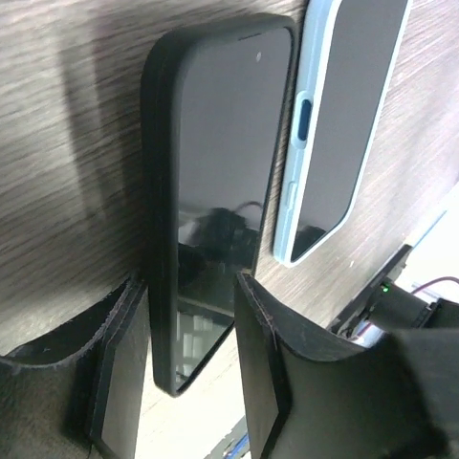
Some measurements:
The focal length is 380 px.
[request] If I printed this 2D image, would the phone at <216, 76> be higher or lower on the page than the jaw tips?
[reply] Higher.
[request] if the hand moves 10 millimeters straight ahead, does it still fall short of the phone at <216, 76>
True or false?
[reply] True.
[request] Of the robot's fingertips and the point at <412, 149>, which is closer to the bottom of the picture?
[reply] The robot's fingertips.
